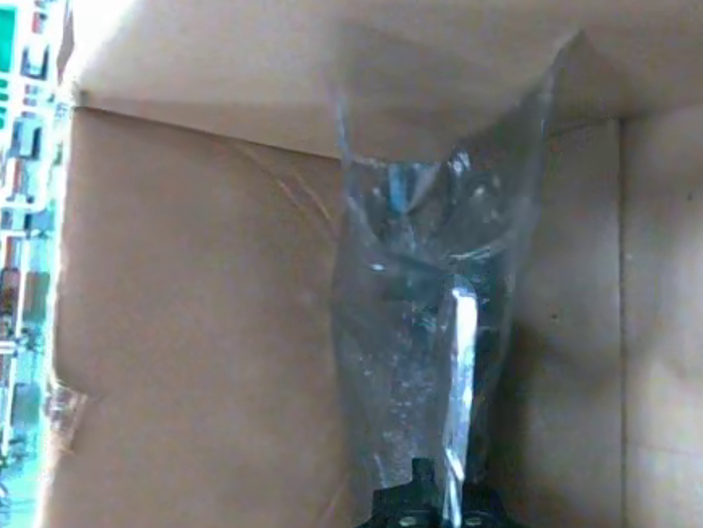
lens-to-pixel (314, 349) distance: 28.4 cm
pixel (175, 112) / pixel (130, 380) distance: 9.9 cm
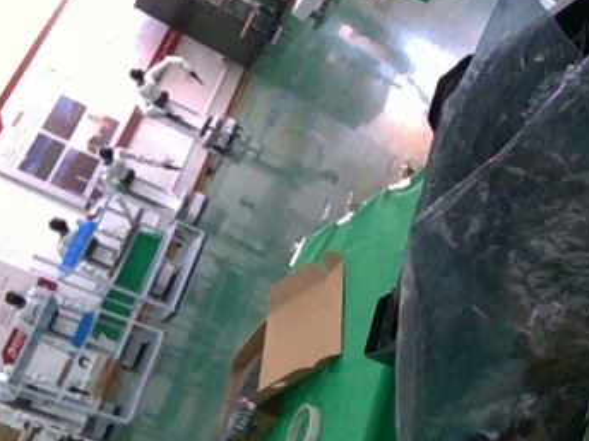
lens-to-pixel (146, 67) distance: 840.1 cm
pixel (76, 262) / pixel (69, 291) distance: 73.2 cm
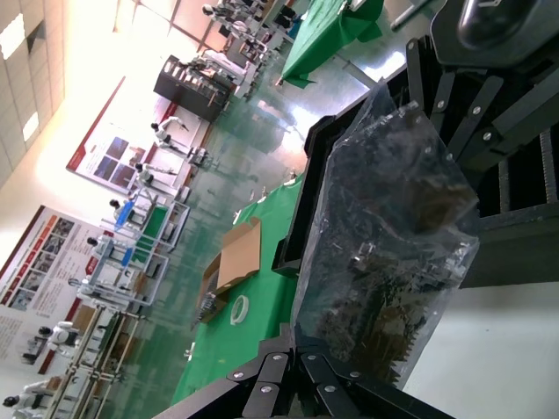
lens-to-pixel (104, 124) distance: 752.4 cm
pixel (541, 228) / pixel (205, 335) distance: 117.7 cm
